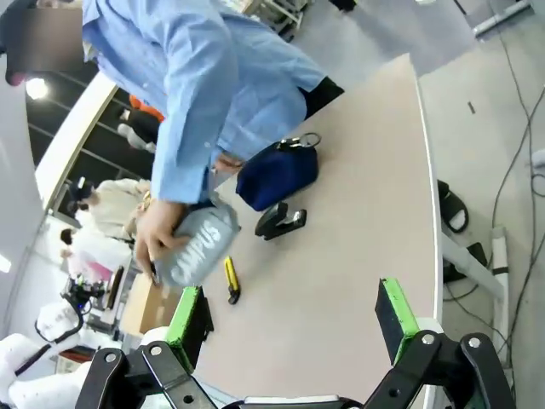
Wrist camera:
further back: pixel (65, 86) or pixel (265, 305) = Pixel (65, 86).
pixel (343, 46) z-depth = 2.606 m.
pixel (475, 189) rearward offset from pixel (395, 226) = 0.740 m.
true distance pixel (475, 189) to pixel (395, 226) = 1.023 m.
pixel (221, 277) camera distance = 0.733 m.
